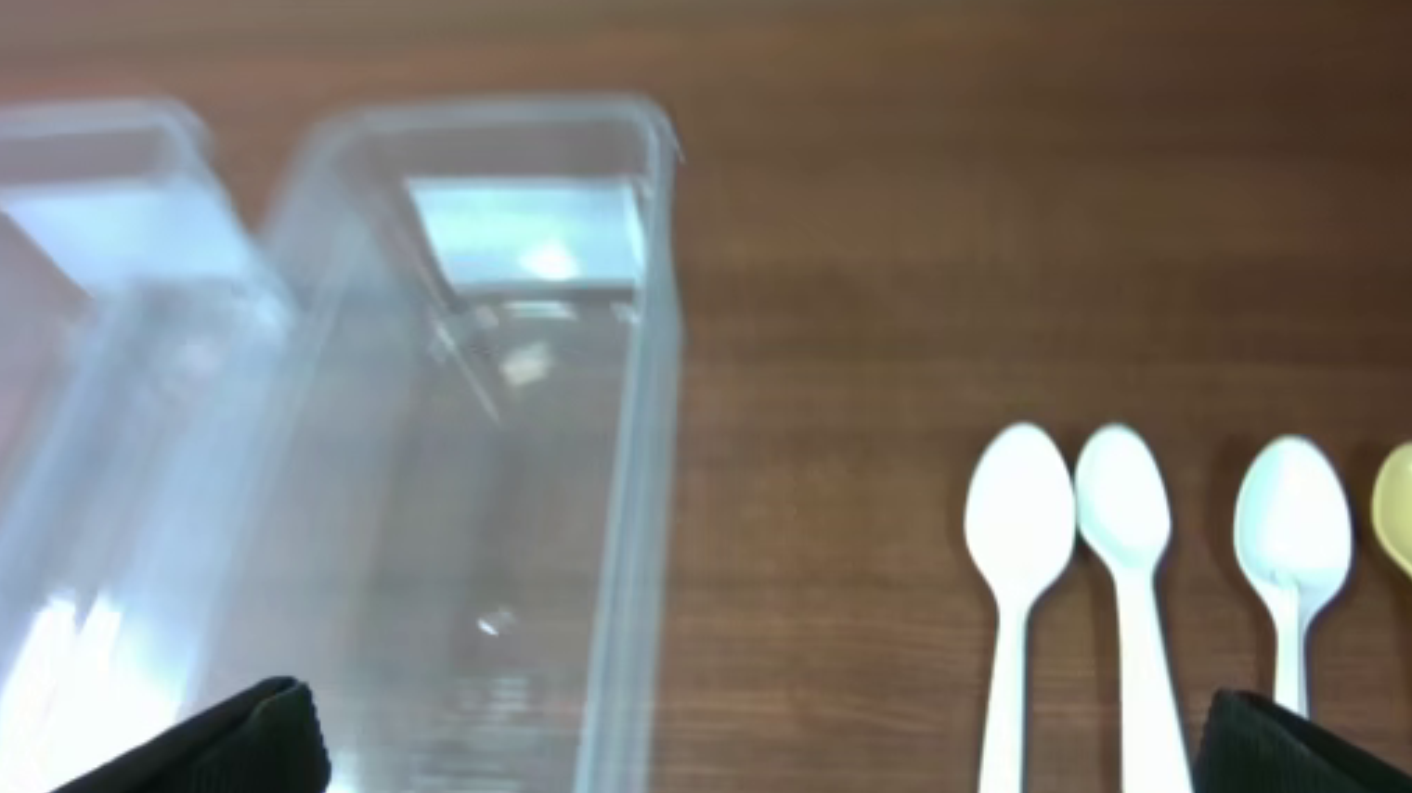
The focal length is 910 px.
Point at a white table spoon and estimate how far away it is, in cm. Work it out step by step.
Pixel: (1296, 527)
Opposite edges: (1246, 575), (1346, 575)
Span in the image = 1346 - 1246 = 100 px
Real span: about 3.3 cm
Distance = focal length * real span / span in the image = 910 * 3.3 / 100 = 30.0 cm
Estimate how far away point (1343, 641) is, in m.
0.30
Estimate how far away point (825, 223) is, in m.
0.42
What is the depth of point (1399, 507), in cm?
31.3
